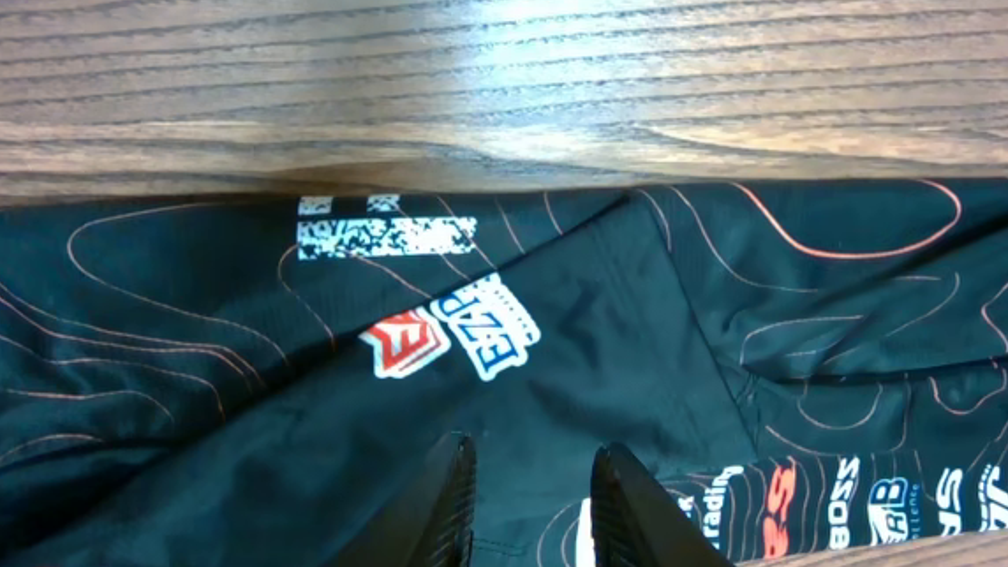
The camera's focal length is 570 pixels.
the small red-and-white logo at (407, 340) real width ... 0.023 metres
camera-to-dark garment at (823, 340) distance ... 0.214 metres
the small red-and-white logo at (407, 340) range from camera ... 0.181 metres
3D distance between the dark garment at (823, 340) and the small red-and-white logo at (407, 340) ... 0.152 metres
